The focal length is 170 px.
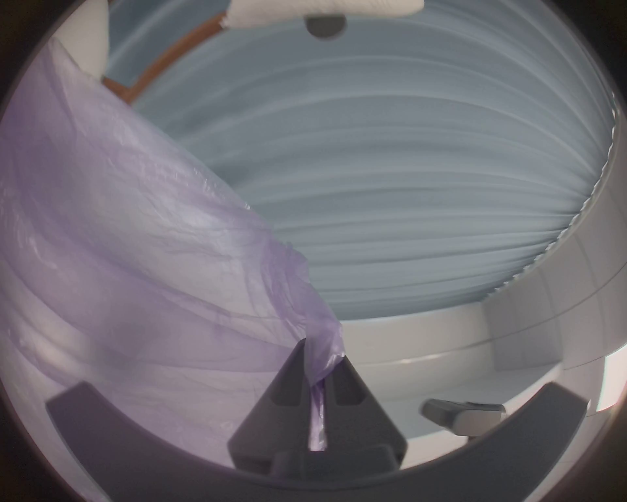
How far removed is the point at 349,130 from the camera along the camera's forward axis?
0.41m

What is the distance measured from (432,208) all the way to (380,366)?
1895 mm

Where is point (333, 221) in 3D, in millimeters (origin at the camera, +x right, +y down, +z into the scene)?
(79, -122, 675)

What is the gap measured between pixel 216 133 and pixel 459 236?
3.564 feet

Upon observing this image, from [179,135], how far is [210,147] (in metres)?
0.11

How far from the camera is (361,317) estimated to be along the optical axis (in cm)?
189.9

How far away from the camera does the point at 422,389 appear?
137.8 centimetres

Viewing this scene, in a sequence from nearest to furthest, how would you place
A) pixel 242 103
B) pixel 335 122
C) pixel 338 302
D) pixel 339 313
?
pixel 242 103 → pixel 335 122 → pixel 338 302 → pixel 339 313

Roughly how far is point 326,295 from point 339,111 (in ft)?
4.02

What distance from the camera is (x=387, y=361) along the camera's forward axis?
1.67 metres

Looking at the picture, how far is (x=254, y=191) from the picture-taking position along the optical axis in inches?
23.76

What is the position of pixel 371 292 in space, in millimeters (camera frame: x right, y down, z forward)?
(440, 318, 1258)

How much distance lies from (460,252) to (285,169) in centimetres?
101.9

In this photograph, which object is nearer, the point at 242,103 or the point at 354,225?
the point at 242,103

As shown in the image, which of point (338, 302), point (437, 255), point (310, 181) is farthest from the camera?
point (338, 302)

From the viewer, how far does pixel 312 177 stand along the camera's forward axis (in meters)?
0.53

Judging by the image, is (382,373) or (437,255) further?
(382,373)

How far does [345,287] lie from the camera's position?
1208mm

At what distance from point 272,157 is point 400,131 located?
0.39m

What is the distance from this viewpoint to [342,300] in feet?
4.64

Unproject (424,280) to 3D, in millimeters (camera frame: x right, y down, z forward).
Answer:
(797, 214, 1083)

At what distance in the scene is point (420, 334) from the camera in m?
1.69

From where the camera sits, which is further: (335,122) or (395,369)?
(395,369)
